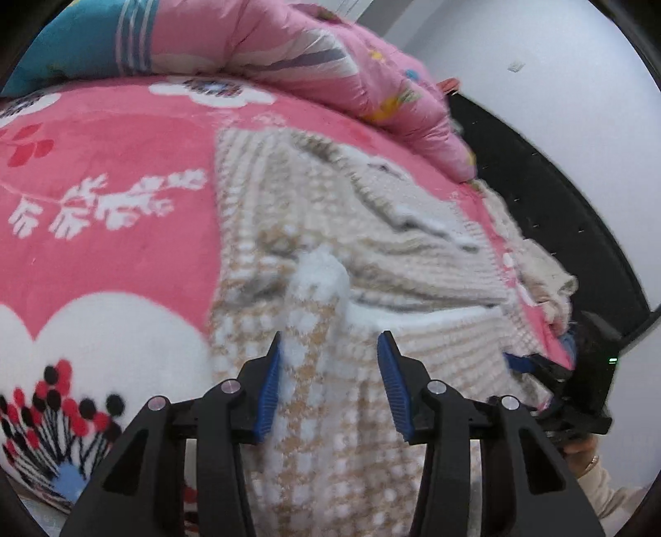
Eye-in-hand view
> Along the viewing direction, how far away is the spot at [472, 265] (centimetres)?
29.4
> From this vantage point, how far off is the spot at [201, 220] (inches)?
6.6
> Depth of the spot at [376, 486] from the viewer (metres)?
0.110
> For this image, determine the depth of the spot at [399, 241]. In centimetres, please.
23.2
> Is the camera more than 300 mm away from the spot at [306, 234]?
No
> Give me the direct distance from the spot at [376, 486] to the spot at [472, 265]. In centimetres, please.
27.9
